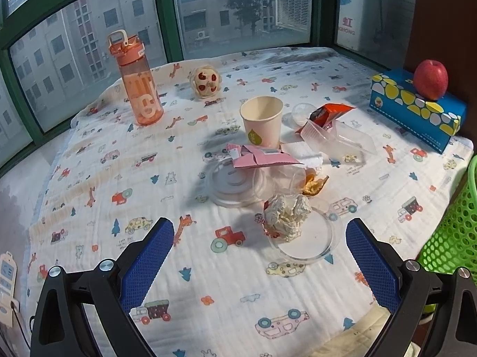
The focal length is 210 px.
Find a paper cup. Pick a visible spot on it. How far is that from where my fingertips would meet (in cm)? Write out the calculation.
Where the fingertips would meet: pixel (259, 215), depth ~ 13.1 cm
Paper cup: pixel (259, 129), depth ~ 31.2 cm
Forward = object depth - fingertip depth = 31.2 - 13.1 = 18.1 cm
Right of the fingertips ~ -0.1 cm
Down from the fingertips ~ -8.0 cm
Total distance = sqrt(forward**2 + right**2 + down**2) = sqrt(18.1**2 + (-0.1)**2 + (-8.0)**2) = 19.8 cm
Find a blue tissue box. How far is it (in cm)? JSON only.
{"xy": [394, 96], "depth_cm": 38.1}
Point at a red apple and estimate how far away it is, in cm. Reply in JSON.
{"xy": [431, 74], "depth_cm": 29.4}
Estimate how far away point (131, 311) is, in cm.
17.9
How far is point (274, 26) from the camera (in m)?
0.723
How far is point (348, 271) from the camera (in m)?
0.211
